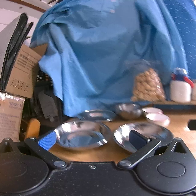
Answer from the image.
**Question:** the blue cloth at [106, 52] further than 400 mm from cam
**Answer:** yes

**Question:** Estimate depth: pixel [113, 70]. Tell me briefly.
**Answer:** Maybe 542 mm.

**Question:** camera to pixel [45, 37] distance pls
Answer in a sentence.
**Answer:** That's 471 mm.

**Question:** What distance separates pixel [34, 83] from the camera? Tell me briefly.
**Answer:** Maybe 422 mm.

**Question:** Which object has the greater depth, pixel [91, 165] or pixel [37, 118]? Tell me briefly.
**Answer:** Pixel [37, 118], I'd say.

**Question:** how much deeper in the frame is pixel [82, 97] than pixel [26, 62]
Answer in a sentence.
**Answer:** The gap is 197 mm.

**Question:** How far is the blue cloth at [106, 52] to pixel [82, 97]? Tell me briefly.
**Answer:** Estimated: 251 mm.

